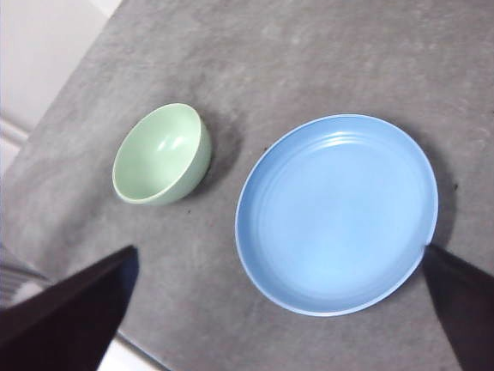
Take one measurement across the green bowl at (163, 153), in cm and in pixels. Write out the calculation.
Physical size: about 13.5 cm
Edges: (115, 189), (206, 129)
Size in pixels = sqrt((206 - 115)^2 + (189 - 129)^2) = 109 px
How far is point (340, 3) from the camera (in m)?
0.517
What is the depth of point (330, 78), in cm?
46.5
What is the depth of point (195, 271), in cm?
42.5
